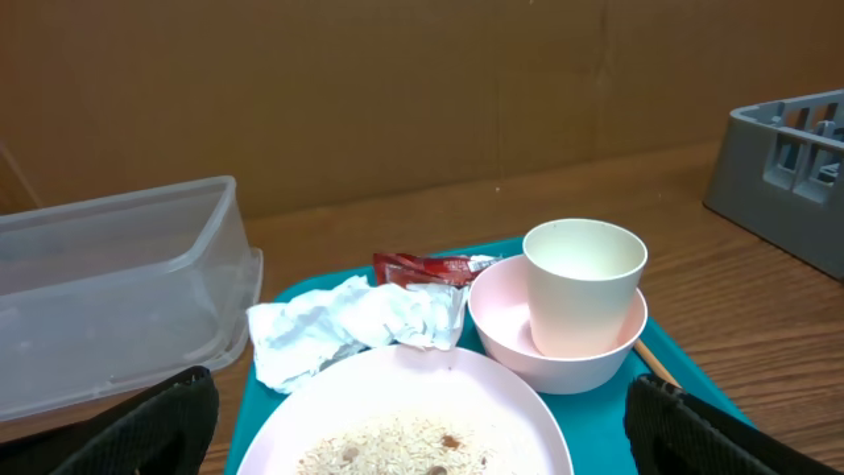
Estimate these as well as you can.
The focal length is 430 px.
What's the approach distance from the fingertips to the teal tray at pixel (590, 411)? Give it in metres.

~0.128 m

Shift the hand to face the teal tray: how much over and up or down? Give it in metres.

Right by 0.108 m and down by 0.148 m

how far is the pink plate at pixel (391, 378) off the gripper centerline, left or right? Give it in metres.

Left by 0.022 m

How far does the TCP still need to travel forward to reach the level of the pink plate at pixel (391, 378)? Give it in metres.

~0.154 m

